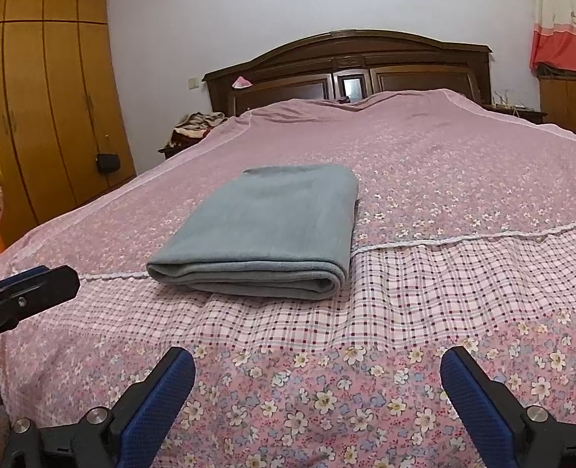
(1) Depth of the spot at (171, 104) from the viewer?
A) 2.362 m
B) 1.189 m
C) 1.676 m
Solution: A
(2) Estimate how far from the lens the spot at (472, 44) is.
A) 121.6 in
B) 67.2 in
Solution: B
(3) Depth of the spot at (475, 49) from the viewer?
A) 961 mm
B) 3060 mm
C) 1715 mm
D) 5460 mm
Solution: C
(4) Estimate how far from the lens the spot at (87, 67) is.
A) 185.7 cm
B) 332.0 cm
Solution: A
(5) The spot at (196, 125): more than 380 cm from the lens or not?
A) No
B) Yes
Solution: A
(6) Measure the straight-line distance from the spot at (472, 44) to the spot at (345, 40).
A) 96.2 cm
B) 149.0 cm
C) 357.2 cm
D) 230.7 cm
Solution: A
